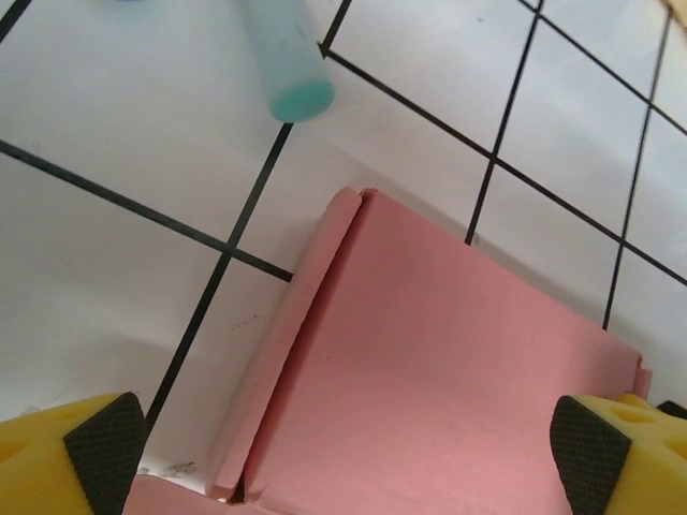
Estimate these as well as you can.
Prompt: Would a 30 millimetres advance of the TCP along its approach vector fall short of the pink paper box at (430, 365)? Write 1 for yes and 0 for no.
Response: 1

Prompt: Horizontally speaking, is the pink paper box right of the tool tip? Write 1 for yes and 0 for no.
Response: 1

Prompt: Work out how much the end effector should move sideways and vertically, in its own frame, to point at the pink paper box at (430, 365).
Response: right 29 millimetres, down 24 millimetres

